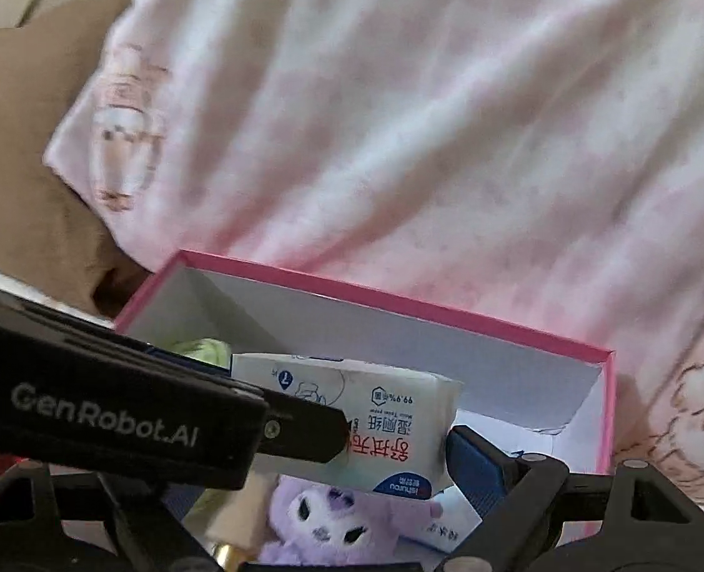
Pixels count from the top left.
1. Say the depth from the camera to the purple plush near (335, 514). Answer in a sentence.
I'd estimate 9.2 inches.
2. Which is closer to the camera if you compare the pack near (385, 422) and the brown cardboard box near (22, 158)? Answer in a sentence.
The pack is in front.
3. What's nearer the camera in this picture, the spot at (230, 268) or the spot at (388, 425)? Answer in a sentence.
The spot at (388, 425) is the nearer one.
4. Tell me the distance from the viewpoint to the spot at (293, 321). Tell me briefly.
Estimated at 12.4 inches.
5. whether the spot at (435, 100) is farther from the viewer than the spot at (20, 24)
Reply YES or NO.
NO.
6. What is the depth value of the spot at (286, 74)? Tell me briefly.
Roughly 10.3 inches from the viewpoint.
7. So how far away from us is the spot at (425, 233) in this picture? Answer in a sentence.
The spot at (425, 233) sits about 11.0 inches away.
